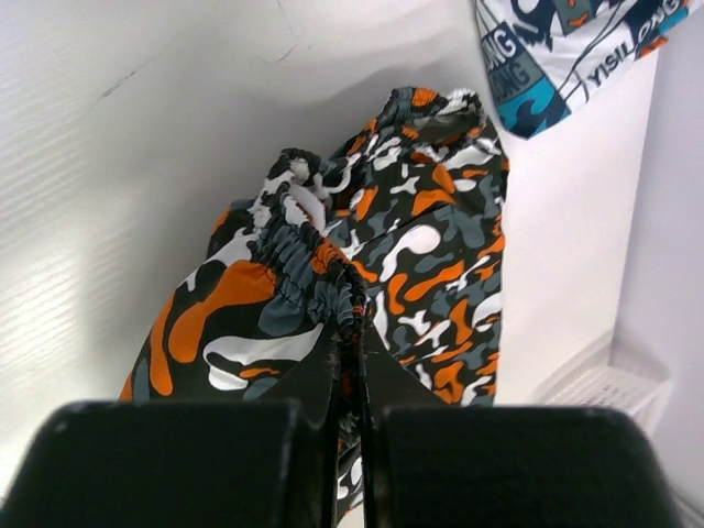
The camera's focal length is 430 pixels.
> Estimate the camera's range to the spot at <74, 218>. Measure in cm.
Roughly 23.8 centimeters.
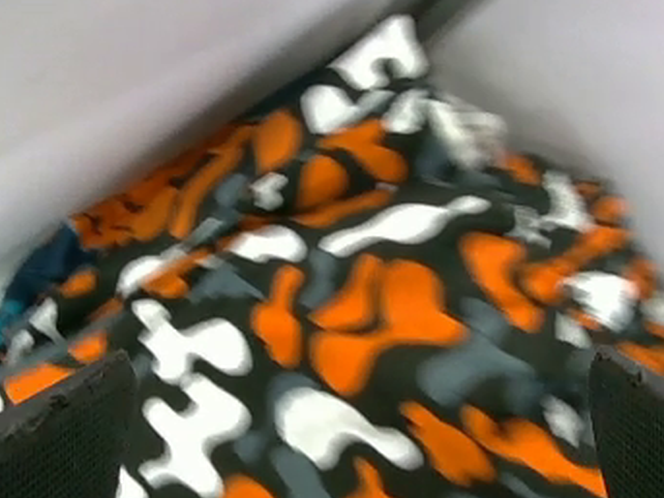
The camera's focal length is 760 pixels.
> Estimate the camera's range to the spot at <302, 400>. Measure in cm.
Roughly 31.0 centimeters.
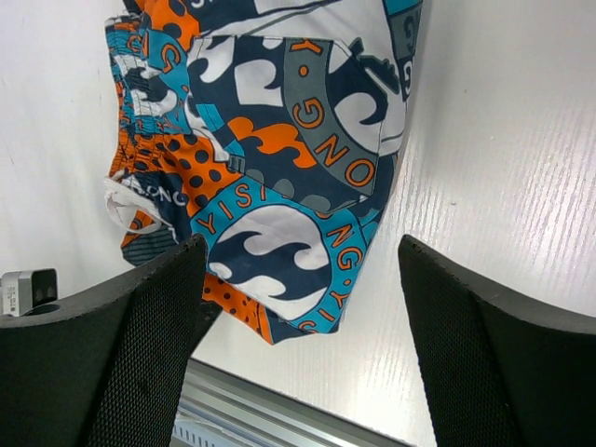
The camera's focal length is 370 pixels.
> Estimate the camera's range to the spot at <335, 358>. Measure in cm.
Roughly 36.6 centimeters.
